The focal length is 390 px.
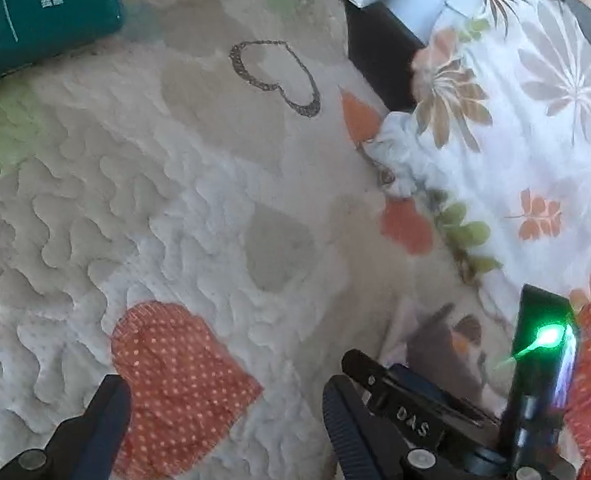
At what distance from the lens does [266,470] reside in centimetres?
19.2

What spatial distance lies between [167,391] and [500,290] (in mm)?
452

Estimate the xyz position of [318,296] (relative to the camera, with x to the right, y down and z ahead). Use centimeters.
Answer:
(1.7, 4.0, 27.8)

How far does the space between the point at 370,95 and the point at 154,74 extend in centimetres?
33.3

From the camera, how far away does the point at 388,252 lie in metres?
0.370

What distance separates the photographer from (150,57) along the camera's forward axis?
0.262 meters

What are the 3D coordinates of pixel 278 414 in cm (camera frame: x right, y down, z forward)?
(-0.8, 10.4, 21.5)

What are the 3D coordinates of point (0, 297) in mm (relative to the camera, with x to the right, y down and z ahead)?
(-129, 23, 134)

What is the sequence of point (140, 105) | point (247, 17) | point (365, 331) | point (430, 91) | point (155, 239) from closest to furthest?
point (155, 239), point (140, 105), point (365, 331), point (247, 17), point (430, 91)

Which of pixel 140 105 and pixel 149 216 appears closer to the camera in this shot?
pixel 149 216

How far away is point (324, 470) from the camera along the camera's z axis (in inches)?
8.79

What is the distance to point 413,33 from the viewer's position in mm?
559

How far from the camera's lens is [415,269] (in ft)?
1.288

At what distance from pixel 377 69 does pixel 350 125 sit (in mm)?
182

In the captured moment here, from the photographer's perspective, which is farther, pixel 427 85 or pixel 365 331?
pixel 427 85

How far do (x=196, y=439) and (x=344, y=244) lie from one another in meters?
0.204

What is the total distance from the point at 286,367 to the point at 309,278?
0.071m

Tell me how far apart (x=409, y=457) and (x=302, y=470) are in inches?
6.57

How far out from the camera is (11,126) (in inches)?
6.49

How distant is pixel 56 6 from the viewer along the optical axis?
0.576ft

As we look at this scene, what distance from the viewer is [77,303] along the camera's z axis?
16.1 cm

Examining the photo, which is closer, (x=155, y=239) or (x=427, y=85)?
(x=155, y=239)

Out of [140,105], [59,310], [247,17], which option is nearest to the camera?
[59,310]
